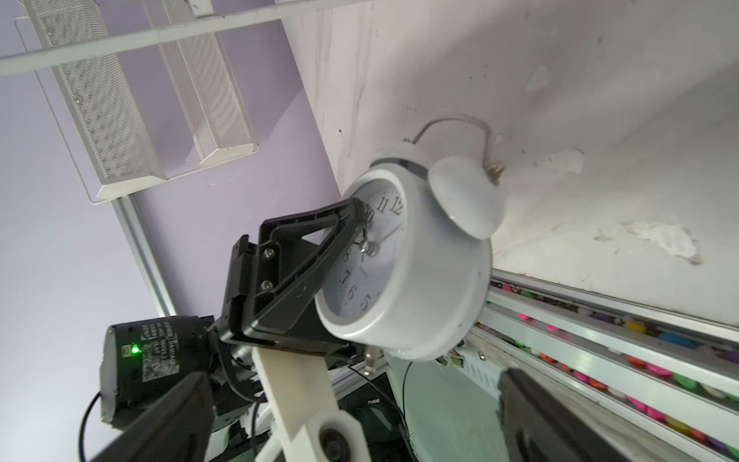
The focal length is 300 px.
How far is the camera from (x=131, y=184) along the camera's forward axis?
1.560ft

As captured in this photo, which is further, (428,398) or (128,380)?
(428,398)

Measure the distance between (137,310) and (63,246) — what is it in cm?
16.6

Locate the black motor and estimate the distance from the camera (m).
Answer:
[121,385], 0.174 m

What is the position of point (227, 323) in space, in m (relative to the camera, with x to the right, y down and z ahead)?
(-0.083, 0.049, 0.173)

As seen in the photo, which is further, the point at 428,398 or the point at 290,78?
the point at 290,78

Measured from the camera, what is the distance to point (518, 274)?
0.830 ft

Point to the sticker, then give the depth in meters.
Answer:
(159, 343), 0.193 meters

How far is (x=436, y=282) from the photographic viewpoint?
122 mm

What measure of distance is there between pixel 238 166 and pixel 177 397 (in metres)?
0.619

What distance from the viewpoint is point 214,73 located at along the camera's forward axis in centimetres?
48.4

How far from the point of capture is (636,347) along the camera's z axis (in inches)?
7.51

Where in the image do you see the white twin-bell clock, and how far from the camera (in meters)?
(421, 308), 0.123 meters

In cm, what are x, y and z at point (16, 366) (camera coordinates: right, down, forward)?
(-62.3, 22.2, 50.5)

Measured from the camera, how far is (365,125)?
1.325ft

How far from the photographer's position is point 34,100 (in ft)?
1.601

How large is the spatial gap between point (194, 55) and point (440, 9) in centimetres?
43.1

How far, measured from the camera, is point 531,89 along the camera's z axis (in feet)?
0.598

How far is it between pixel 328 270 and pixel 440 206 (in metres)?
0.069

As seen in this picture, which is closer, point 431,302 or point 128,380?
point 431,302
